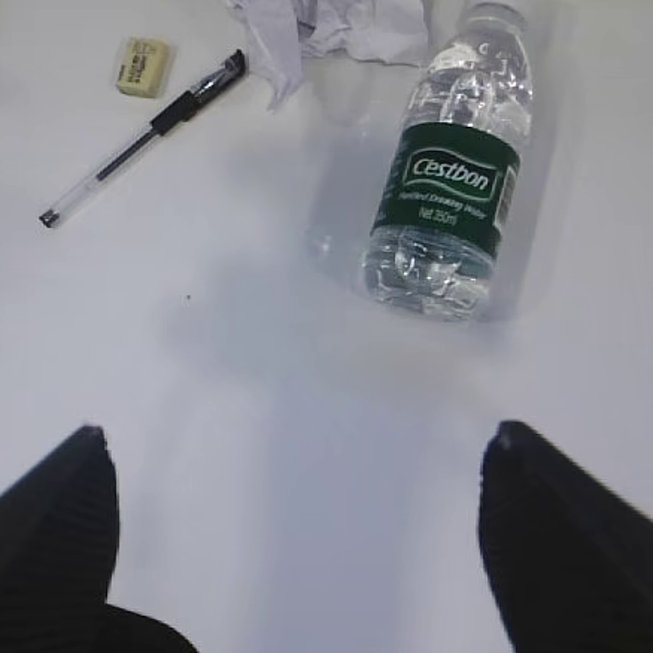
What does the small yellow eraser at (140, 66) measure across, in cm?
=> 2.7 cm
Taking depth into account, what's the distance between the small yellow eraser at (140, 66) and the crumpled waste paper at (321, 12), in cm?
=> 10.9 cm
